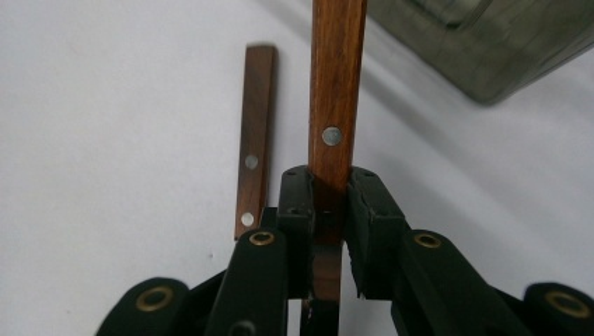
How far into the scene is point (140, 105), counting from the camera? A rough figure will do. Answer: About 162 mm
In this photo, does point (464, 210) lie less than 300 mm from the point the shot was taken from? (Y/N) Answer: Y
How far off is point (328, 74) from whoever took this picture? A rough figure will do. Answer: About 80 mm
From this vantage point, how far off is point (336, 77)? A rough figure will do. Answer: About 80 mm
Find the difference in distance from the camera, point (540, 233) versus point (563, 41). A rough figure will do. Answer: About 43 mm
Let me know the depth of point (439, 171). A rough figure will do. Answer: About 145 mm
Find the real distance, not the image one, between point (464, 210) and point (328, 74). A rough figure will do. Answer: About 103 mm
